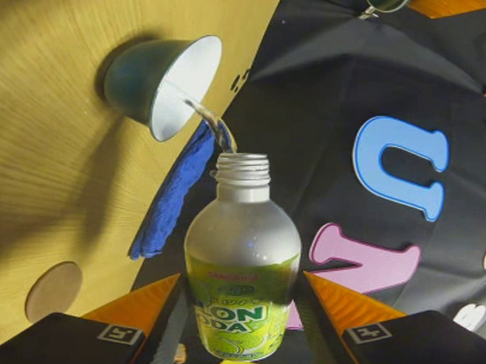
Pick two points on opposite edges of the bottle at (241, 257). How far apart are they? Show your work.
Physical span ≈ 5.5 cm
Edges: (185, 257), (299, 257)
Apparent span = 299 - 185 = 114 px
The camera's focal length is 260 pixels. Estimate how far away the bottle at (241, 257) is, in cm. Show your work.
Depth = focal length * physical span / apparent span = 260 * 5.5 / 114 = 12.5 cm
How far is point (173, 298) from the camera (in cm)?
11.7
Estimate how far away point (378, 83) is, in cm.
52.7
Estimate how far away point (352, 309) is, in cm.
9.7
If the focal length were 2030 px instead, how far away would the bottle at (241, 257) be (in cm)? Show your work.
Depth = focal length * physical span / apparent span = 2030 * 5.5 / 114 = 97.9 cm
